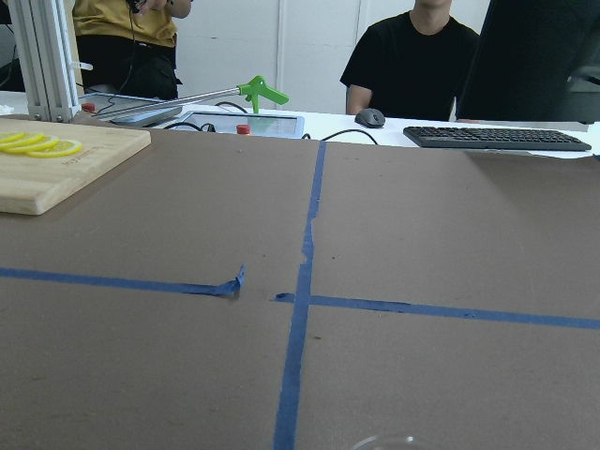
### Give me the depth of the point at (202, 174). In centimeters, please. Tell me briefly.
I'd estimate 49.8 cm.

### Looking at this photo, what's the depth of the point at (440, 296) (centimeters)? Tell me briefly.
Looks like 30.8 cm.

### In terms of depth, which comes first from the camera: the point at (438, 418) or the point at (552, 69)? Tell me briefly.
It looks like the point at (438, 418) is nearer.

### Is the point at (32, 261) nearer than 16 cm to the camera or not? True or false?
False

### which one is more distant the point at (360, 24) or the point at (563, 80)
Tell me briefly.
Probably the point at (360, 24).

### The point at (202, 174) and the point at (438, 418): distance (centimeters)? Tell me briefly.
Looks like 37.0 cm.

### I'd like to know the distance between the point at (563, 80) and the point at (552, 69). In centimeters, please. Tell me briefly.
About 3.3 cm.

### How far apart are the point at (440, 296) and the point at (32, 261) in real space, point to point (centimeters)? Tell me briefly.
They're about 29.8 cm apart.

